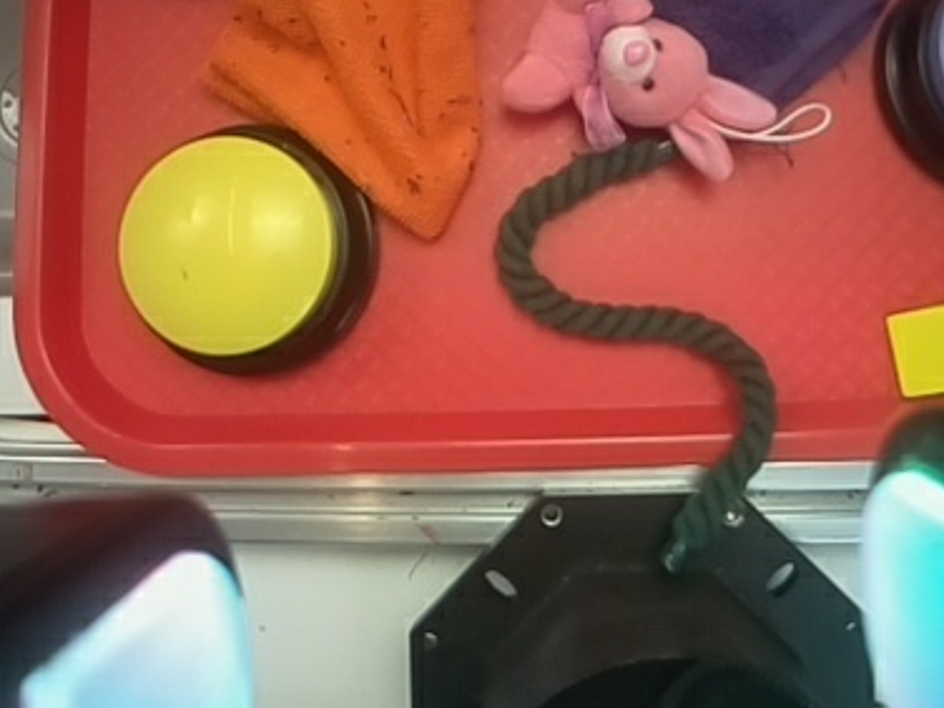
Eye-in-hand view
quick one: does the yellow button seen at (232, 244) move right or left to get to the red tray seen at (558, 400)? Right
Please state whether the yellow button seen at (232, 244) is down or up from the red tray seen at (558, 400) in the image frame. Up
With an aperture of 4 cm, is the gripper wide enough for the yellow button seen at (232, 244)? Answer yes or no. No
